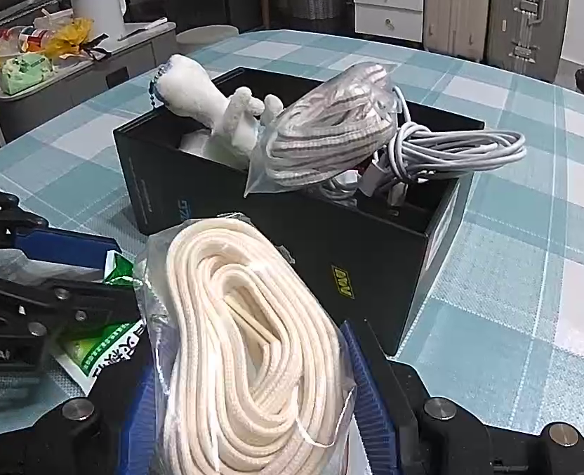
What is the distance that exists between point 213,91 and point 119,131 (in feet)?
0.199

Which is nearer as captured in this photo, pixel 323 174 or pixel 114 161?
pixel 323 174

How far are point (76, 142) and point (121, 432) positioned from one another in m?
0.373

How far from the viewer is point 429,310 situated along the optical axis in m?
0.218

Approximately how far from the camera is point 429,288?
0.221 m

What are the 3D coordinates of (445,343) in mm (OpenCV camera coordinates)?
(77, 53, 203)

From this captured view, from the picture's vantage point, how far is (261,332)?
115mm

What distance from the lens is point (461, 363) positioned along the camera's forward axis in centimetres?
19.2

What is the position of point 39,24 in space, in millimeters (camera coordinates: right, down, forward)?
(-711, -607, 963)

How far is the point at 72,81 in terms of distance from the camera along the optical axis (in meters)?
0.886

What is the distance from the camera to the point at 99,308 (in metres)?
0.176

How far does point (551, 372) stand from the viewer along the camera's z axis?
18.2 cm

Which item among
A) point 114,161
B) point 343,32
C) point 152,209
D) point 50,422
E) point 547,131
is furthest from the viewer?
point 343,32

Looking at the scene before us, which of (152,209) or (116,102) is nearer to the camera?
(152,209)

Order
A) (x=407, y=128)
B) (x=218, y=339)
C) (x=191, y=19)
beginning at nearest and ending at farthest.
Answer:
(x=218, y=339) → (x=407, y=128) → (x=191, y=19)

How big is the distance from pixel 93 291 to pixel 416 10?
2000 millimetres

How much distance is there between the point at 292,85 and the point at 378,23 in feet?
6.184

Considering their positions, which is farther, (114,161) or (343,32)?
(343,32)

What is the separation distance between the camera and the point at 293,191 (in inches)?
6.79

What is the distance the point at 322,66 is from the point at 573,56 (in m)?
2.127

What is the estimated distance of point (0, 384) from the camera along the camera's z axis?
176mm

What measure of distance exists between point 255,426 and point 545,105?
0.503 metres

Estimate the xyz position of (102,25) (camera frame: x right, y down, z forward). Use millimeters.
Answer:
(-518, -586, 1004)
